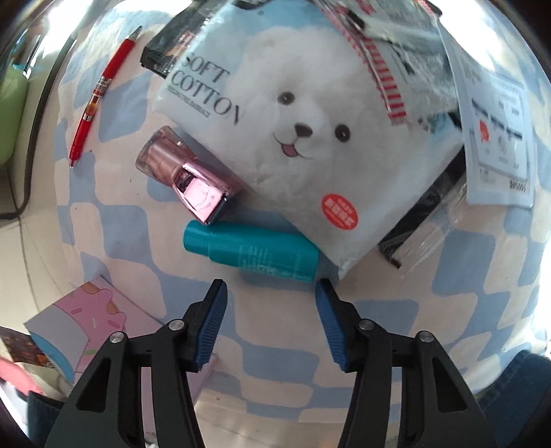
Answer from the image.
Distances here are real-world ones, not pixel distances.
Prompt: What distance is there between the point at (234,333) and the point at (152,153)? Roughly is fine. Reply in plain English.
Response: I'd say 5 inches.

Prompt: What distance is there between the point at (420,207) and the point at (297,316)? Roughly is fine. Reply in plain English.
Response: I'd say 3 inches.

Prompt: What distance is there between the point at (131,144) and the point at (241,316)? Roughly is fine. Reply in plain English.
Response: I'd say 6 inches.

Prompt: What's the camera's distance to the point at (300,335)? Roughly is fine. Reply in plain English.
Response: The camera is 4 inches from the point at (300,335).

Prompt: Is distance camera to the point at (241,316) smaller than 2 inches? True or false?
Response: False

